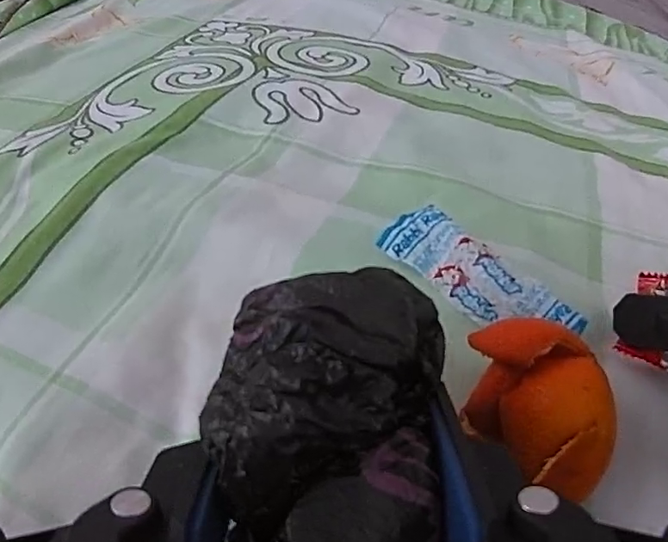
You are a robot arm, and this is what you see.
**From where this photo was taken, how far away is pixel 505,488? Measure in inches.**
3.2 in

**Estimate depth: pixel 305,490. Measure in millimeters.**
88 mm

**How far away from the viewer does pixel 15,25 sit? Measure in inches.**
16.7 in

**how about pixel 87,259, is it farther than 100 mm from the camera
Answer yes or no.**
Yes

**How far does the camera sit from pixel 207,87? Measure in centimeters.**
31.6 cm

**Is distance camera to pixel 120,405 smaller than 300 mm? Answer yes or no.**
Yes

